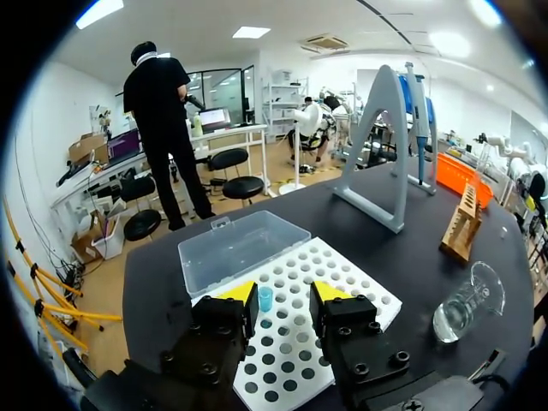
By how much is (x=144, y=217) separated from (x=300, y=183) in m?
1.726

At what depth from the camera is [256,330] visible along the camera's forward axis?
0.100 metres

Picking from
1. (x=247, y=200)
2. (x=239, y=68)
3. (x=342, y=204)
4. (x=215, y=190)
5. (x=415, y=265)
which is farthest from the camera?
(x=239, y=68)

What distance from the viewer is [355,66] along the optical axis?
4043 millimetres

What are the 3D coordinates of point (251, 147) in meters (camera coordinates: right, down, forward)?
(-0.681, -1.457, 3.744)

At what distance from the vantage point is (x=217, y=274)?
19.3cm

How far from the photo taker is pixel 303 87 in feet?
13.577

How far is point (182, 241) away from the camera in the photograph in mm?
264

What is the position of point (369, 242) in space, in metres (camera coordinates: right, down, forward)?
(0.134, 0.044, 0.257)

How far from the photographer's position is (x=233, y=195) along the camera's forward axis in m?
1.241

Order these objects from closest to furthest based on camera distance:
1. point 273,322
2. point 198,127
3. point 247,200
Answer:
point 273,322
point 198,127
point 247,200

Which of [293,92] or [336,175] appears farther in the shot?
[293,92]

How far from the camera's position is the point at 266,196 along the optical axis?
192.2 cm

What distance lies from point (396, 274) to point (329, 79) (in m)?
6.064

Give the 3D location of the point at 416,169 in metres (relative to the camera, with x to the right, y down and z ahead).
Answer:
(0.535, -0.181, 0.566)

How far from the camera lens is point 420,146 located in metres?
0.234

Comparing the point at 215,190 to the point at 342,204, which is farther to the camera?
the point at 215,190

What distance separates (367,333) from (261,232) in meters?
0.204

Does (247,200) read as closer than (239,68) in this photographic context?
Yes

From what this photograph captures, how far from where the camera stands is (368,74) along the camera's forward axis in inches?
160.32

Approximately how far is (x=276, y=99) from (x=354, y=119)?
2.377m

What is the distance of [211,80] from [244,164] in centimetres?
372.2

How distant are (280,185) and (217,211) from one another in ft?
2.674
